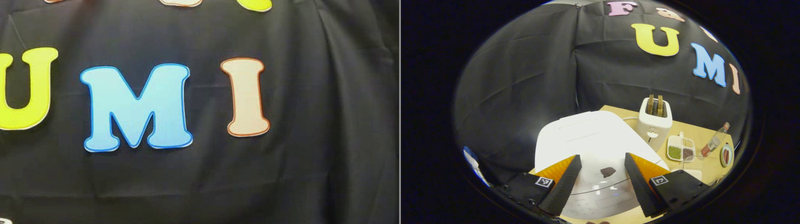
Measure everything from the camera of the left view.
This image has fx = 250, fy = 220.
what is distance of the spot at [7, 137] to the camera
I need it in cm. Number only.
61.4
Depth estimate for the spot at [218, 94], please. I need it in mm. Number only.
817
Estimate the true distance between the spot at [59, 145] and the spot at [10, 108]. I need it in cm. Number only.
23.4
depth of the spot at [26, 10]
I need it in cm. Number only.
66.1
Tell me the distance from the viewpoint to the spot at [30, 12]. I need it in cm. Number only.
66.5
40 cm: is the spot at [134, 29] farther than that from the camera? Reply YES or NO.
YES
